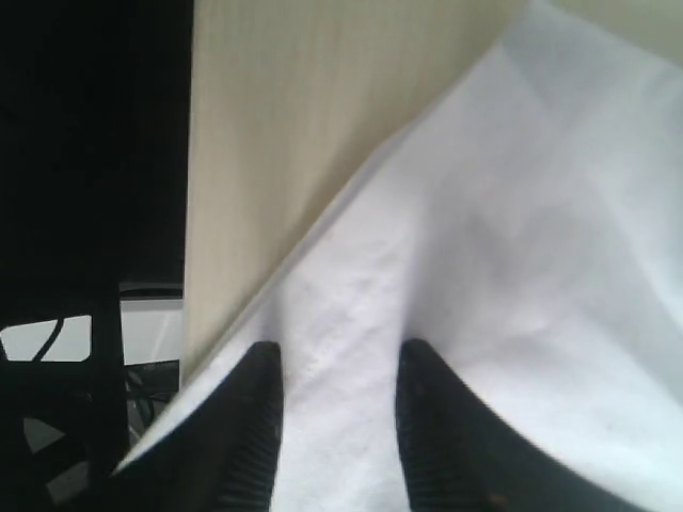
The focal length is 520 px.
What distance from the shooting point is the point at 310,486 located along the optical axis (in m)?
0.123

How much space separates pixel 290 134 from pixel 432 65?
35 millimetres

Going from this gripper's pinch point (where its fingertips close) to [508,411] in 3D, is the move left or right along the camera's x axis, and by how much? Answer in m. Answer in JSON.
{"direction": "right", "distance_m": 0.034}

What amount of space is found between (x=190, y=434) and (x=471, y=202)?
0.232 ft

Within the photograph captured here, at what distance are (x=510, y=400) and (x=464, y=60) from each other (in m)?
0.073

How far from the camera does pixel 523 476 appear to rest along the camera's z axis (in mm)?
69

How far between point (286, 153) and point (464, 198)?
41 millimetres

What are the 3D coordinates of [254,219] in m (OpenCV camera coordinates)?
(-0.020, -0.004, 0.123)

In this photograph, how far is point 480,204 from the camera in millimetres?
112

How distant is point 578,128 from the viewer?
107 mm

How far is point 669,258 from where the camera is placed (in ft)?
0.339

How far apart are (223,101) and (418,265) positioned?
0.058 meters

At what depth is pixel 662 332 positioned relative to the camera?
0.344ft

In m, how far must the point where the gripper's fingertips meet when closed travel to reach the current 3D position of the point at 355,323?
0.015

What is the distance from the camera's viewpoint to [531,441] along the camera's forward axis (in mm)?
113

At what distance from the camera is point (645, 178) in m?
0.103

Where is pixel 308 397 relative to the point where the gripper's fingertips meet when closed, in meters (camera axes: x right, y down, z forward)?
(-0.009, 0.003, 0.000)

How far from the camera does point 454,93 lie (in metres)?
0.113

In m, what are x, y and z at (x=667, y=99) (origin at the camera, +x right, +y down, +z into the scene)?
(0.062, -0.026, 0.101)

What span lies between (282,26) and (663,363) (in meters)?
0.106

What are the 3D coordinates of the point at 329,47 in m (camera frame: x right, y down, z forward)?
(-0.002, -0.042, 0.117)
